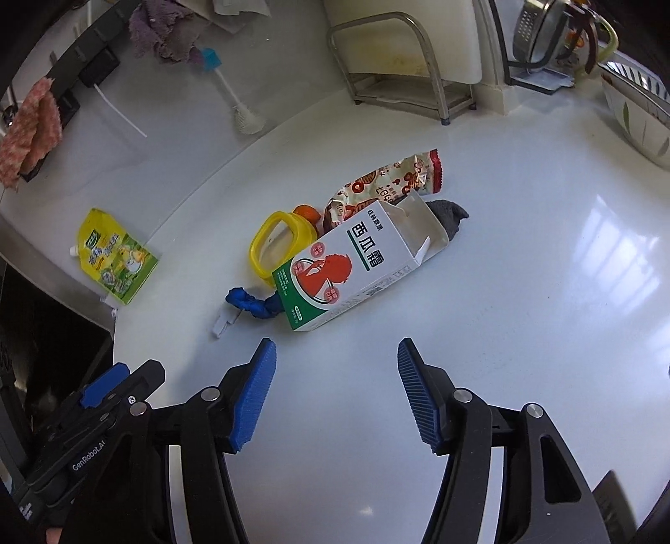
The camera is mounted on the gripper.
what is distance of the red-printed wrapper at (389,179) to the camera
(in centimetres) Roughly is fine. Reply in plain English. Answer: It's about 20 centimeters away.
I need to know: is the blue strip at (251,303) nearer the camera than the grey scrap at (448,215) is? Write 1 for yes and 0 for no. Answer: 0
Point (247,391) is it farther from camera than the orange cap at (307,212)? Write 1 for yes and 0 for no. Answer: 0
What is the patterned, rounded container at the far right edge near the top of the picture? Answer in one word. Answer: Bowl
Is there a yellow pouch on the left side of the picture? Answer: Yes, a yellow and green pouch is on the left side.
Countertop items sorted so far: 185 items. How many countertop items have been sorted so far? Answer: 185 items
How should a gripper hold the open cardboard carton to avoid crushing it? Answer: Gently, by its sides
